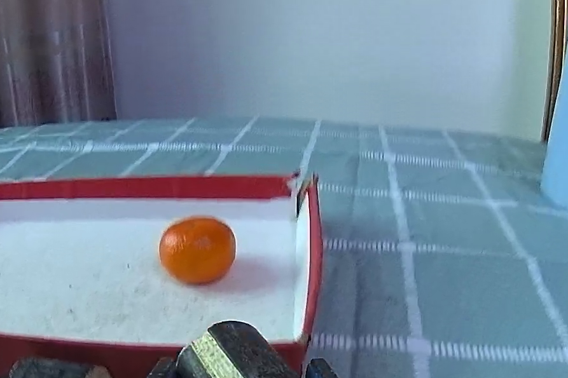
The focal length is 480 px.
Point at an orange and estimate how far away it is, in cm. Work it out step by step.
Position in the image: (196, 246)
Edges: (159, 250), (235, 250)
Apparent span = 235 − 159 = 76 px
Actual span ≈ 4.6 cm
Depth = focal length × actual span / apparent span = 480 × 4.6 / 76 = 29.1 cm
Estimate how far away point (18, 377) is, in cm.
17.2
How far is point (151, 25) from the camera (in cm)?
128.1
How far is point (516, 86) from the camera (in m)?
0.910
